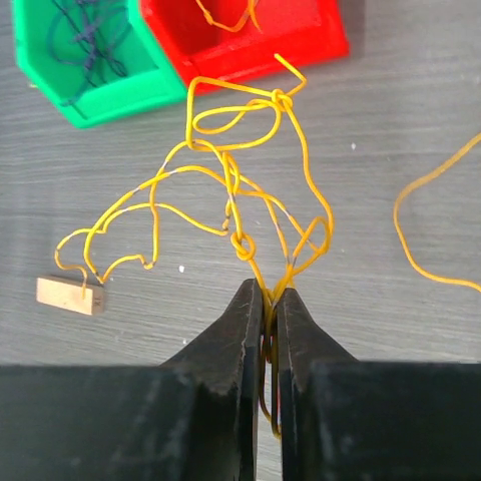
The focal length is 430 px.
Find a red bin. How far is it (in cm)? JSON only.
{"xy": [212, 52], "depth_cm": 29.1}
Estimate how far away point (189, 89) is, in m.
0.305
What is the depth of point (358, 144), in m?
0.300
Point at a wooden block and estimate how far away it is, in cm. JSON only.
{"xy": [59, 291], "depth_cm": 41.0}
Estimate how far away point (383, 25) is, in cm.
29.0
